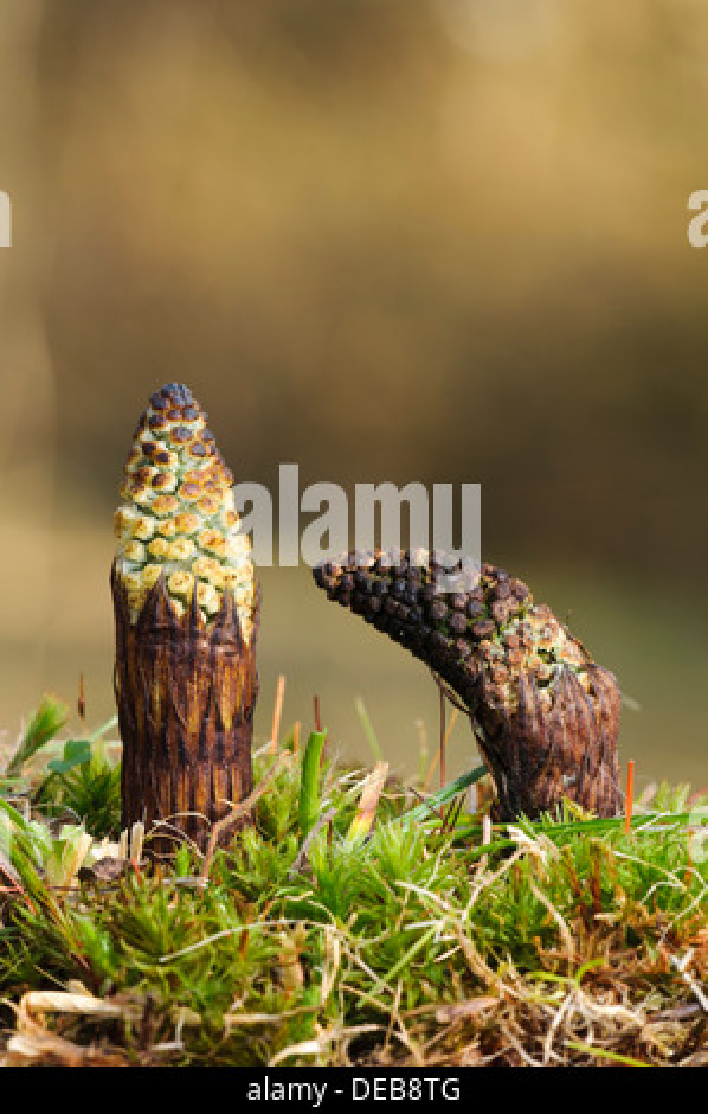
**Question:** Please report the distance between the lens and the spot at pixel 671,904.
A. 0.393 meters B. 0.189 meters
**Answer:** B.

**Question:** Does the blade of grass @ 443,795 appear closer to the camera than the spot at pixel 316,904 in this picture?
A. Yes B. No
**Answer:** B.

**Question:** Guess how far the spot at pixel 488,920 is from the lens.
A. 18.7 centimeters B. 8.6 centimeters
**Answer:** A.

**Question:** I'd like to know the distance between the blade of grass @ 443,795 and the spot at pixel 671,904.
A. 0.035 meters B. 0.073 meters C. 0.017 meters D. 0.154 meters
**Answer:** A.

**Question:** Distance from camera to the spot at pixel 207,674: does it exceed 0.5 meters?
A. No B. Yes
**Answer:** A.

